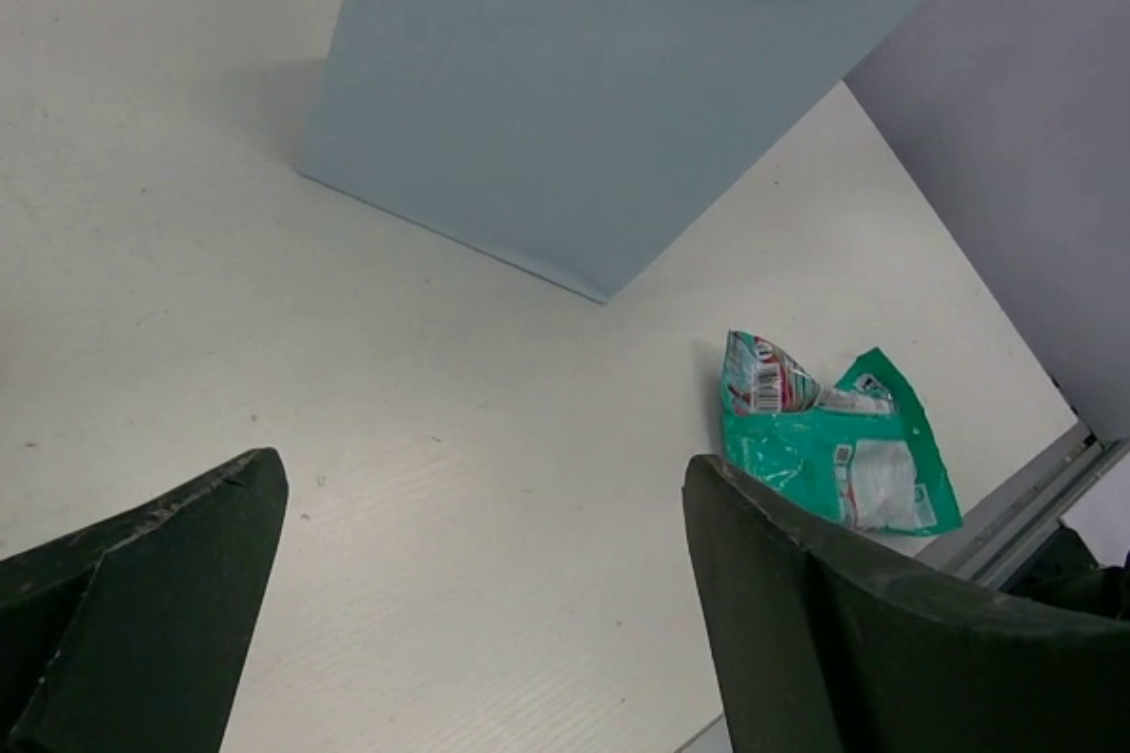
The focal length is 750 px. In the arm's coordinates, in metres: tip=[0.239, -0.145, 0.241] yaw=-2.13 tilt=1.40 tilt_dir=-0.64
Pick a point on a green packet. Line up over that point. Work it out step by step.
Green packet: at (849, 449)
Spot straight below the gripper: (286, 644)
Gap right in the image ≈ 0.329 m
Gap up in the image ≈ 0.136 m
Image right, in the arm's axes = (cos(yaw), sin(yaw)) = (cos(-2.13), sin(-2.13)) = (-0.531, -0.848)
Image up, in the arm's axes = (-sin(yaw), cos(yaw)) = (0.848, -0.531)
Move = gap right × image right + gap up × image up = 0.329 × (-0.531, -0.848) + 0.136 × (0.848, -0.531) = (-0.059, -0.351) m
Target = tip + move = (0.239, -0.145) + (-0.059, -0.351) = (0.180, -0.496) m
Length of the move = √((-0.059)² + (-0.351)²) = 0.356 m
Lined up already (within 0.02 m)? 0.356 ≥ 0.02, so no
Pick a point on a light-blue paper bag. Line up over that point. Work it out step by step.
Light-blue paper bag: at (548, 92)
Spot straight below the gripper: (286, 644)
Gap right in the image ≈ 0.066 m
Gap up in the image ≈ 0.237 m
Image right, in the arm's axes = (cos(yaw), sin(yaw)) = (cos(-2.13), sin(-2.13)) = (-0.531, -0.848)
Image up, in the arm's axes = (-sin(yaw), cos(yaw)) = (0.848, -0.531)
Move = gap right × image right + gap up × image up = 0.066 × (-0.531, -0.848) + 0.237 × (0.848, -0.531) = (0.166, -0.182) m
Target = tip + move = (0.239, -0.145) + (0.166, -0.182) = (0.405, -0.327) m
Length of the move = √(0.166² + (-0.182)²) = 0.246 m
Lined up already (within 0.02 m)? 0.246 ≥ 0.02, so no
